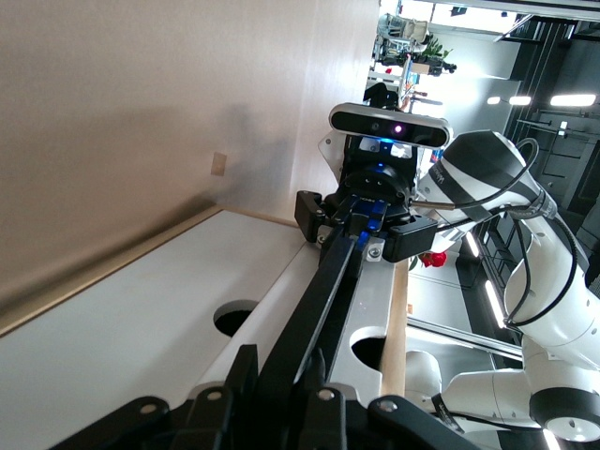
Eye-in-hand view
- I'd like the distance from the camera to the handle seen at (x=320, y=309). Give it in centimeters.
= 17.7
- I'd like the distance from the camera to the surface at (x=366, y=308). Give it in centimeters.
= 24.2
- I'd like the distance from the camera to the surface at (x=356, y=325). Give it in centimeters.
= 22.4
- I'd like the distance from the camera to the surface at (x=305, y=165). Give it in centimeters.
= 73.4
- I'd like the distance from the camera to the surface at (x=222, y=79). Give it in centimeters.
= 34.3
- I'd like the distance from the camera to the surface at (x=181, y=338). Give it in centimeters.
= 19.8
